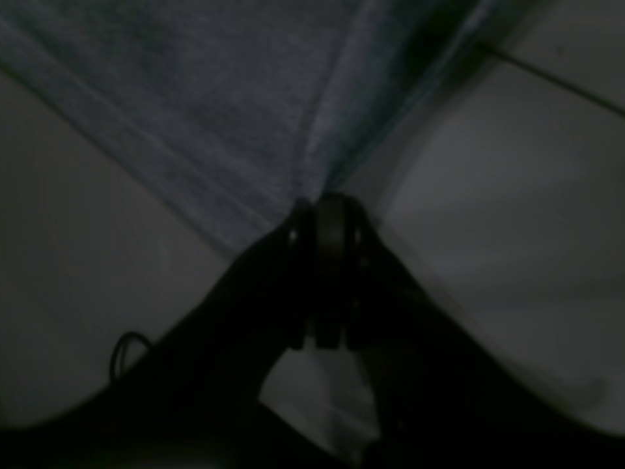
What is the distance between the camera and point [176, 253]? A rough figure will do. Tell me briefly.
Answer: The distance between the lens and point [176, 253] is 146 millimetres.
What is the distance between the camera and point [104, 176]? A rough figure will do. Tell me briefly.
Answer: The distance between the lens and point [104, 176] is 155 millimetres.
What is the distance between the camera and point [55, 329]? A rough figure will do. Tell me briefly.
Answer: The distance between the lens and point [55, 329] is 232 millimetres.
